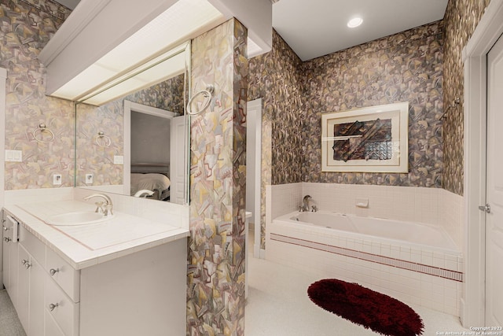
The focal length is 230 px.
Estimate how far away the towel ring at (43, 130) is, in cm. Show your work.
Edge pixels: (32, 134), (54, 134)
Physical size ≈ 22.0 cm
Size in pixels = 54 - 32 = 22 px
Depth = focal length × physical size / size in pixels = 230 × 22.0 / 22 = 230.0 cm
